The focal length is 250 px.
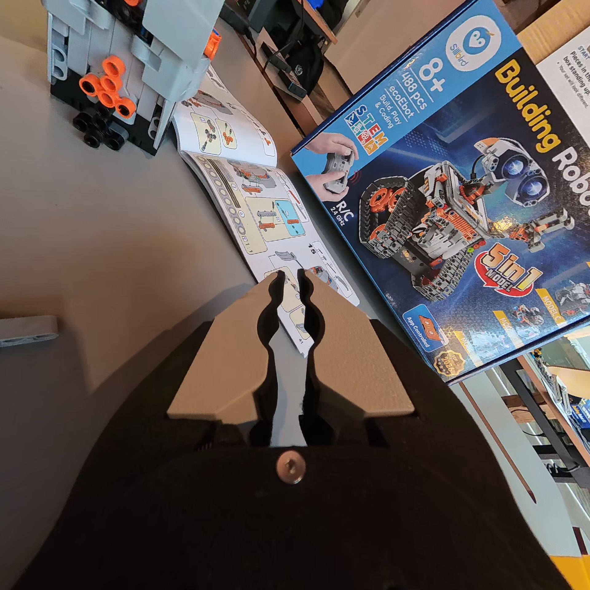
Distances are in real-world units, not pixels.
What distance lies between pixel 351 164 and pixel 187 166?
168 mm

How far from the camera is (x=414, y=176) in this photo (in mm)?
257

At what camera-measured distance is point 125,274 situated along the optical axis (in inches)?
5.02

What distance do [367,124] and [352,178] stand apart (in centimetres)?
5.5

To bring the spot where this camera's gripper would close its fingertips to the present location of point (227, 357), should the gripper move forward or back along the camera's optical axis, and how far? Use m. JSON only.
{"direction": "back", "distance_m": 0.073}

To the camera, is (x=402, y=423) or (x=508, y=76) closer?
(x=402, y=423)

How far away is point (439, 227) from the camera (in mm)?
258

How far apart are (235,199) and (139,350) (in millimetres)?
135

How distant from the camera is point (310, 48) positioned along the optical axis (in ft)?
6.608

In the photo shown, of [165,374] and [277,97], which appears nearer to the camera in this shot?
[165,374]

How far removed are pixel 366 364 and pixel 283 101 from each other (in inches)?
19.55

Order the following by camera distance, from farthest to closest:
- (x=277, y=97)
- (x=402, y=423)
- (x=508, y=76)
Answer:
(x=277, y=97), (x=508, y=76), (x=402, y=423)

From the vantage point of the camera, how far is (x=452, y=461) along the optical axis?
55mm

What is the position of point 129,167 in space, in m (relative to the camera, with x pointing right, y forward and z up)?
(-0.106, 0.158, 0.082)

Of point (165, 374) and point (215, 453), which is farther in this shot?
point (165, 374)

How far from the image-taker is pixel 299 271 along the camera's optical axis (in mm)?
136

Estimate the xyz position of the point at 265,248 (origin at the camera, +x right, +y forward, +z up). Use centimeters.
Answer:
(-2.5, 20.8, 3.9)

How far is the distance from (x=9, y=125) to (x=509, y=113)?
1.217 feet

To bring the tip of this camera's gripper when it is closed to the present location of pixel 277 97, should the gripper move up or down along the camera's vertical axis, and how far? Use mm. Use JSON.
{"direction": "up", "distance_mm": 328}

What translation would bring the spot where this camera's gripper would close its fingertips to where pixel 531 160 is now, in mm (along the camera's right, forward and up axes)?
(226, 82, 115)

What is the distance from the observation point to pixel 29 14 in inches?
6.21

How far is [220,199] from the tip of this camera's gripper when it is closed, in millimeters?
88

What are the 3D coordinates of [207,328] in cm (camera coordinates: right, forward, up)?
(-3.3, 9.3, -1.2)

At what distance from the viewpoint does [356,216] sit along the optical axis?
0.903 feet

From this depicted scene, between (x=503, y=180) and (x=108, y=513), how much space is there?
1.125 ft

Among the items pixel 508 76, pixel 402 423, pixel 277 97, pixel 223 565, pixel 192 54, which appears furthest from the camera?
pixel 277 97

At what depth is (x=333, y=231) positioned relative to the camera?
32.6 centimetres
